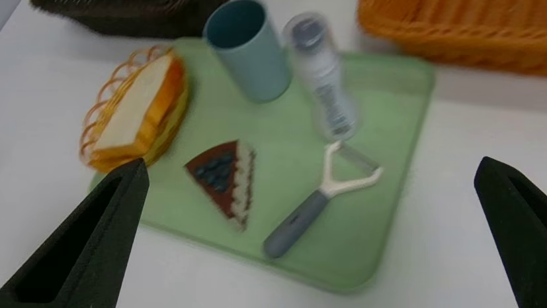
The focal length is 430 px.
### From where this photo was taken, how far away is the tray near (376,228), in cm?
The range from the camera to the tray near (376,228) is 40.9 cm.

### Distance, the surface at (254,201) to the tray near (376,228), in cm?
Between the surface at (254,201) and the tray near (376,228), the distance is 13.3 cm.

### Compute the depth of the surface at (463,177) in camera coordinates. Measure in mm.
In camera coordinates, the surface at (463,177) has a depth of 408 mm.

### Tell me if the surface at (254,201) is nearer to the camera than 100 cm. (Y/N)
Y

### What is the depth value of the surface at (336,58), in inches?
Measured from the camera, the surface at (336,58) is 15.0 in away.

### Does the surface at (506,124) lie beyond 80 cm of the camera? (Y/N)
N

